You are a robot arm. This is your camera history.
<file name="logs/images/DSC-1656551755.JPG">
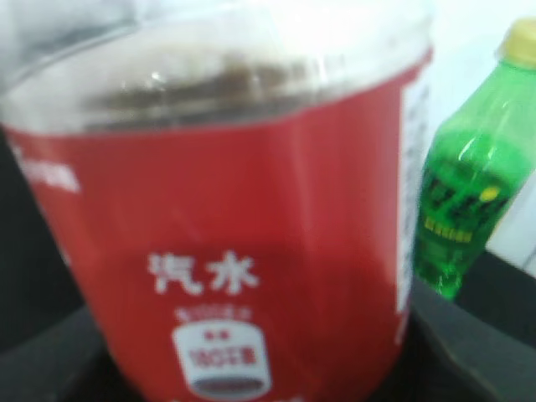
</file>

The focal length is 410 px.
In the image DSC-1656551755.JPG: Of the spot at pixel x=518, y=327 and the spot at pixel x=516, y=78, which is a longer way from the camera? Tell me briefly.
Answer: Probably the spot at pixel x=518, y=327.
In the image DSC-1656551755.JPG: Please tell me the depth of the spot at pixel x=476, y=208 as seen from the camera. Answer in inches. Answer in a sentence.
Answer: I'd estimate 10.5 inches.
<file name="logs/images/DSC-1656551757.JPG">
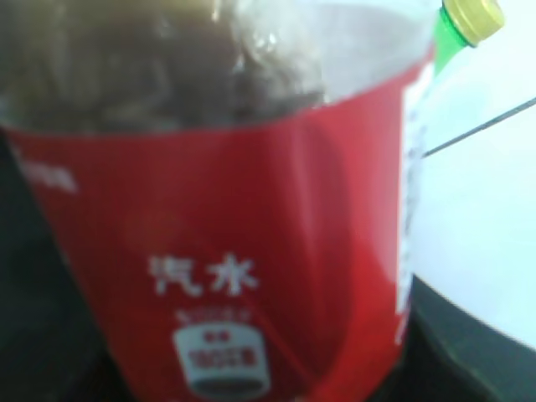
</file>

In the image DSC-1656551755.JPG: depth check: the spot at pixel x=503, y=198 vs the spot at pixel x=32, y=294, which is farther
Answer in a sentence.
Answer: The farther one is the spot at pixel x=32, y=294.
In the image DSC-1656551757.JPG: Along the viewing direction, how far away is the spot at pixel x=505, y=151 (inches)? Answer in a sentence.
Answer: I'd say 12.8 inches.
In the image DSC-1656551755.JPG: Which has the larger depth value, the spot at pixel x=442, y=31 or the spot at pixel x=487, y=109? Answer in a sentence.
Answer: I think the spot at pixel x=442, y=31.
